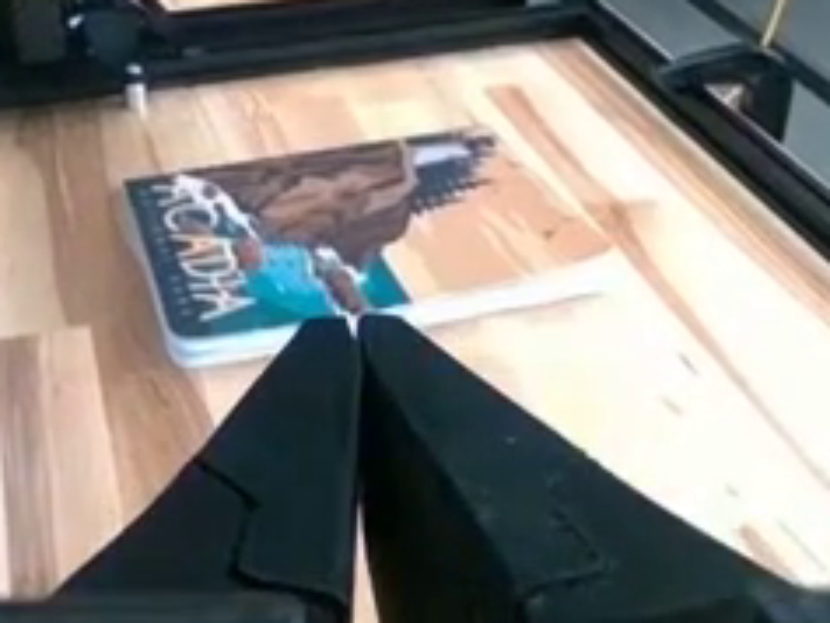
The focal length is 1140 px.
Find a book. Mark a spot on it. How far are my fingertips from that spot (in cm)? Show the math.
Where the fingertips would meet: pixel (367, 357), depth ≈ 10.9 cm
Book: pixel (411, 229), depth ≈ 57.4 cm
Ahead = object depth - fingertip depth = 57.4 - 10.9 = 46.5 cm
Right of the fingertips ≈ 6.7 cm
Down from the fingertips ≈ 1.5 cm
Straight-line distance = √(ahead² + right² + down²) = √(46.5² + 6.7² + 1.5²) = 47.0 cm
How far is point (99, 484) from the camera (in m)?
0.445
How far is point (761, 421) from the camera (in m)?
0.468
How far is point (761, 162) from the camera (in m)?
0.620
